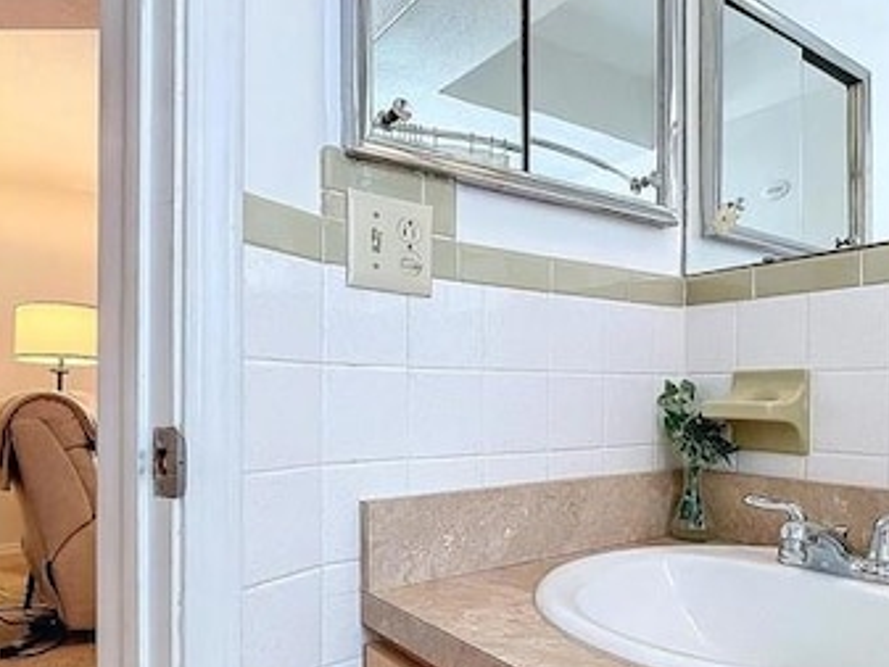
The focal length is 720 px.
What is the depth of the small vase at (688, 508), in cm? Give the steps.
Edge pixels: (689, 464), (689, 541)
True size ≈ 11.9 cm
Size in the image = 541 − 464 = 77 px
Depth = focal length × true size / size in the image = 720 × 11.9 / 77 = 111.3 cm
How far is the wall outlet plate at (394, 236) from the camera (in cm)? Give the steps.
Edge pixels: (390, 197), (390, 293)
True size ≈ 11.1 cm
Size in the image = 293 − 197 = 96 px
Depth = focal length × true size / size in the image = 720 × 11.1 / 96 = 83.2 cm
